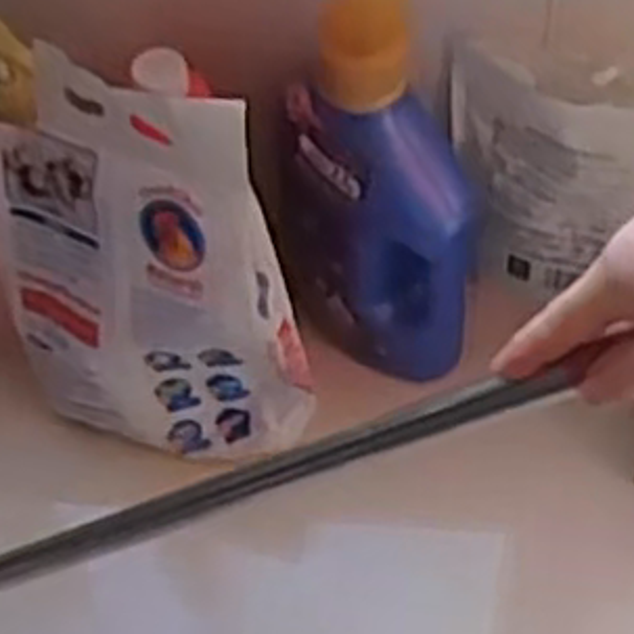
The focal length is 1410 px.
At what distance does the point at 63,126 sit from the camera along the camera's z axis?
2.926 ft

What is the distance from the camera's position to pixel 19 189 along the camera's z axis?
0.937 m

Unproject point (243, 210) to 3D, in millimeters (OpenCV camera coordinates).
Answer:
(-44, -63, 869)

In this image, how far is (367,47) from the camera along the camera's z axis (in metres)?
0.881

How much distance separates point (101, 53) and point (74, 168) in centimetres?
12.4

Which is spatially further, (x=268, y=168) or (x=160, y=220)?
(x=268, y=168)

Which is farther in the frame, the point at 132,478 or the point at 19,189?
the point at 132,478

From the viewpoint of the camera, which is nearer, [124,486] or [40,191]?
[40,191]

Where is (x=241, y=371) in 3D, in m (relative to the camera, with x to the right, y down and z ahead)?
(-0.052, 0.038, 0.989)

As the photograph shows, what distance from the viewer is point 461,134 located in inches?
38.91

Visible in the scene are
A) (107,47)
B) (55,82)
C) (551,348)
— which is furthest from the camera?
(107,47)

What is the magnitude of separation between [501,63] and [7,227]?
1.126 ft

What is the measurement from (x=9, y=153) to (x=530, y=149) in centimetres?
34.2

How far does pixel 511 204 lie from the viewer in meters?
1.012

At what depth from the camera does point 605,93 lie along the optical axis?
2.987ft

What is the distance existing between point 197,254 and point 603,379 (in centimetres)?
41.6

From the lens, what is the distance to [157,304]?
903mm

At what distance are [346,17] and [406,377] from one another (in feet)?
0.980

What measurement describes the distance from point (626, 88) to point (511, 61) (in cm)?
8.5

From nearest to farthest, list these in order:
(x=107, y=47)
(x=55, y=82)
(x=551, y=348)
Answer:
(x=551, y=348) → (x=55, y=82) → (x=107, y=47)

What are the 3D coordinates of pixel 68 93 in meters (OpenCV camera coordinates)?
(-0.148, -0.132, 0.876)

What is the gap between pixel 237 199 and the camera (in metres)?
0.865

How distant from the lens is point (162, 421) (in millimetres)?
1008
